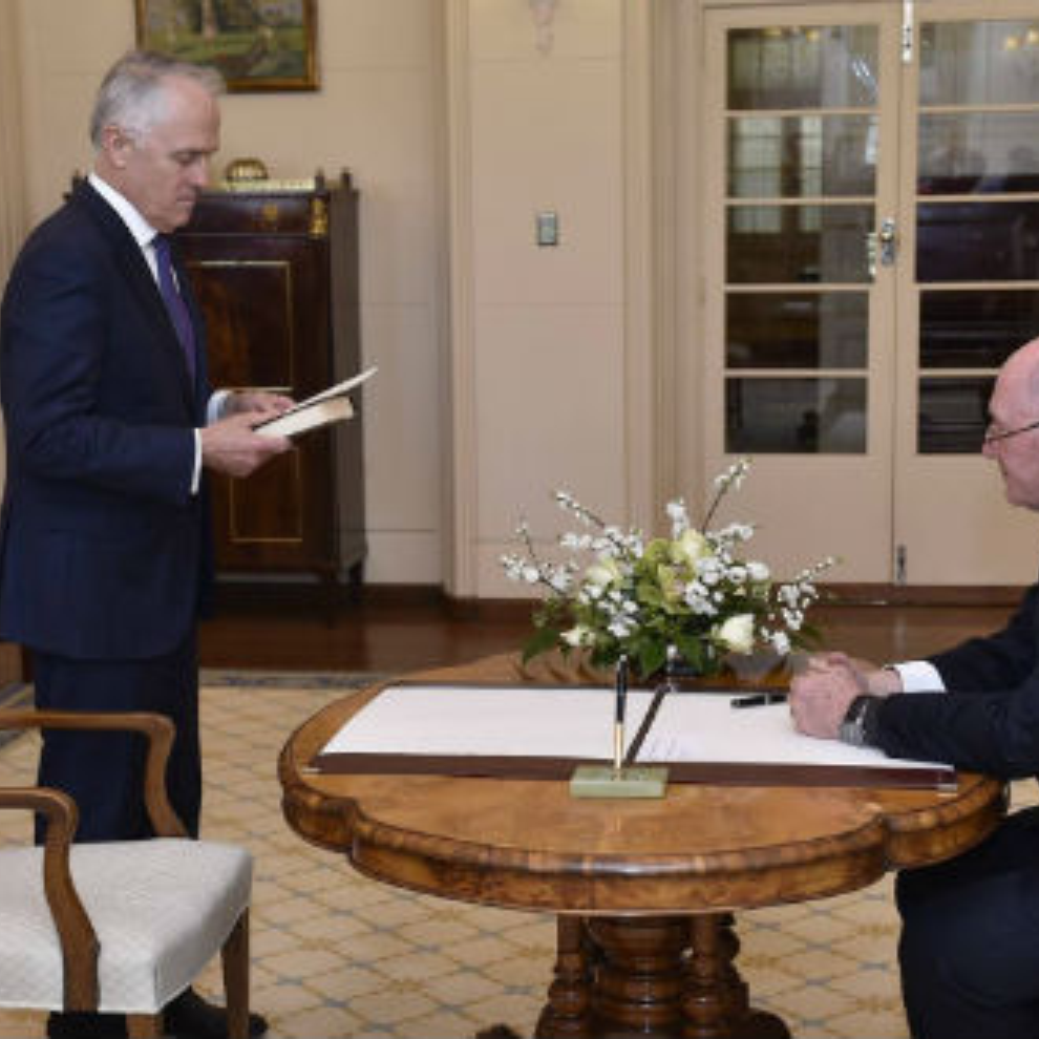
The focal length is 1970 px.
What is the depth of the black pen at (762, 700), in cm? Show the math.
Edge pixels: (730, 704), (787, 696)
Physical size parallel to the image plane ≈ 9.7 cm
Size in the image = √((787 − 730)² + (704 − 696)²) = 58 px
Distance = focal length × physical size ÷ size in the image = 1970 × 9.7 ÷ 58 = 329.5 cm
